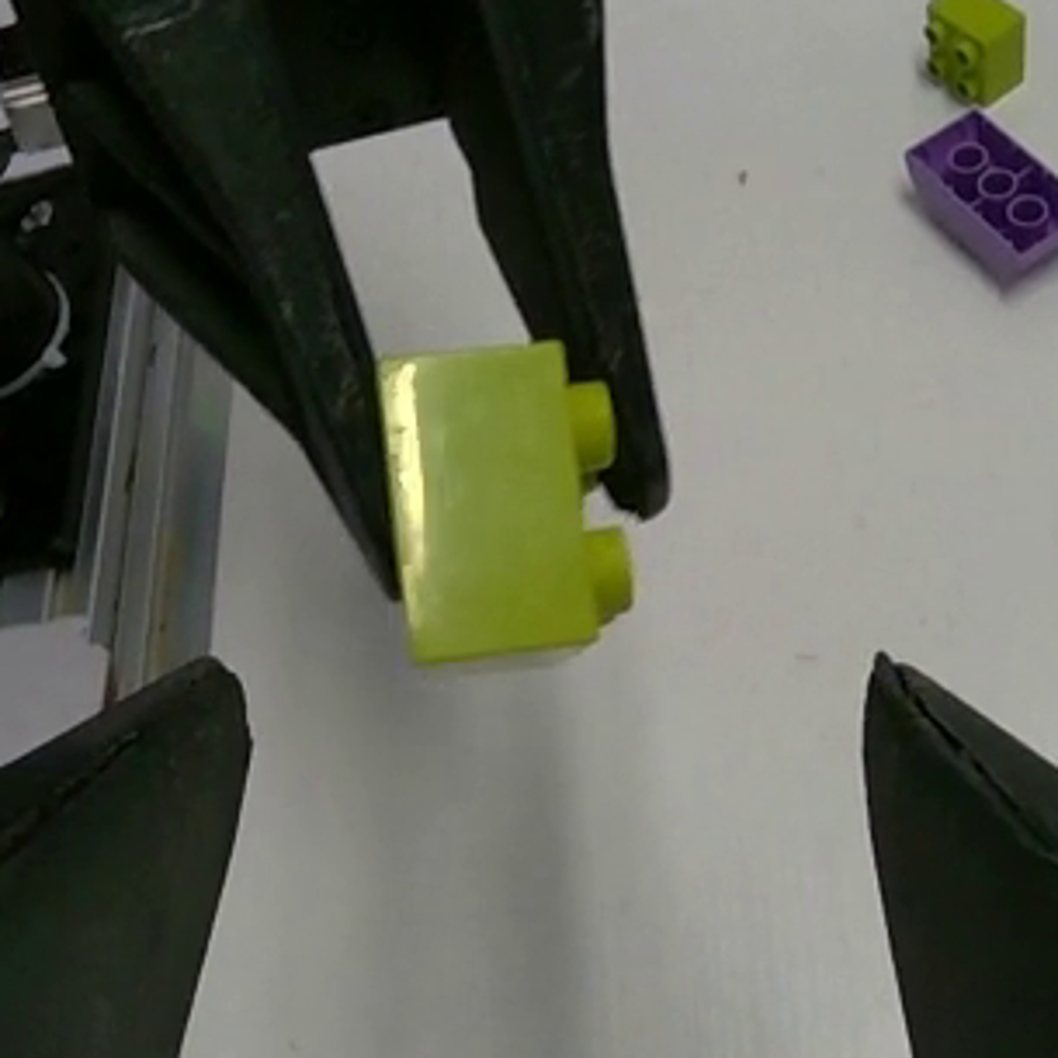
Input: To crop this photo so the held lego near [490, 508] stays in but the purple lego near [1000, 189] is cut off, which side should I trim from, left or right? Answer in JSON.
Output: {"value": "right"}
Input: Moving straight at a fixed speed, which of the small lime-yellow lego near [976, 32] or the held lego near [490, 508] would take the camera more seconds to touch? Answer in JSON.
Output: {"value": "the small lime-yellow lego"}
Input: If the held lego near [490, 508] gets picked up only if it is not closer to the camera than the purple lego near [1000, 189], does the held lego near [490, 508] get picked up? Answer in JSON.
Output: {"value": "no"}
Input: Picture this frame reflected across its vertical center line. On which side of the held lego near [490, 508], left or right, does the small lime-yellow lego near [976, 32] land? Answer in JSON.
Output: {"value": "left"}
